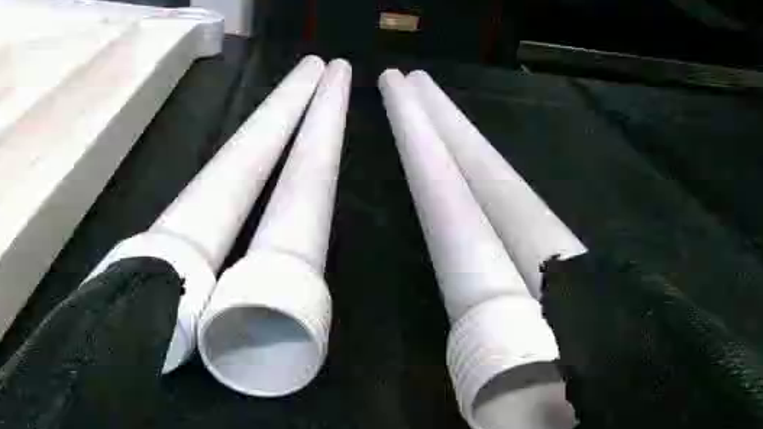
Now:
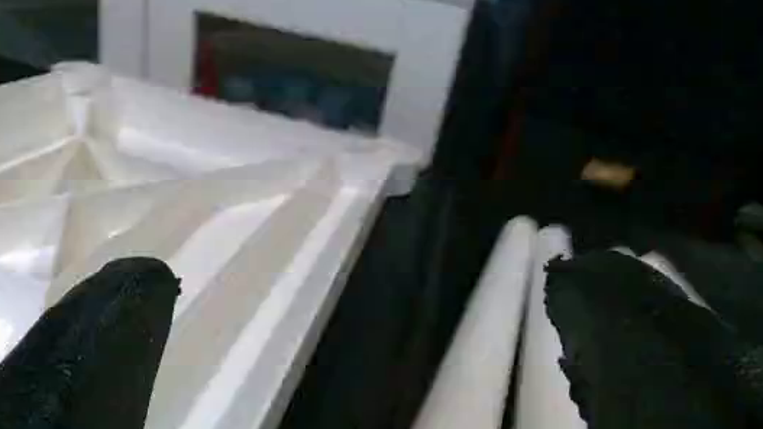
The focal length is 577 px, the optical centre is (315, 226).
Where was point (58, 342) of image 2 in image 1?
on the gripper
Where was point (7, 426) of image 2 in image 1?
on the gripper
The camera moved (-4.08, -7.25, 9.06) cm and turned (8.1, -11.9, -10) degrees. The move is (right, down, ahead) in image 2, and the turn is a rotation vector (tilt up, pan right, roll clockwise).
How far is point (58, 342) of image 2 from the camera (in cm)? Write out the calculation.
Same point in image 1: it moves with the camera, so can't triangulate
Estimated depth ~ 7.2 cm
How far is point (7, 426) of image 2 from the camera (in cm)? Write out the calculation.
Same point in image 1: it moves with the camera, so can't triangulate
Estimated depth ~ 6.1 cm
